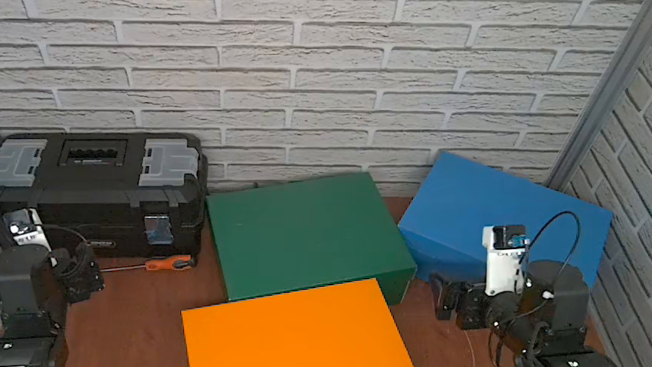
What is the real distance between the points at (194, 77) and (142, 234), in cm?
31.2
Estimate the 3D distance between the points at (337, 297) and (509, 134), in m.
0.55
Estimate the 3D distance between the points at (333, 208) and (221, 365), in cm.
38.3
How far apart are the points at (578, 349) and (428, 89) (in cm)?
61.3
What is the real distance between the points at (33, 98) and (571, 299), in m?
0.98
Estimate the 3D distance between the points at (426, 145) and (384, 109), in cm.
14.1
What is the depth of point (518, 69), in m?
1.04
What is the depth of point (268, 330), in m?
0.89
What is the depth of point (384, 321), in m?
0.90
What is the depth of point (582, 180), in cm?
114.7
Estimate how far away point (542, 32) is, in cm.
97.4
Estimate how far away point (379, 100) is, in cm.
108.9
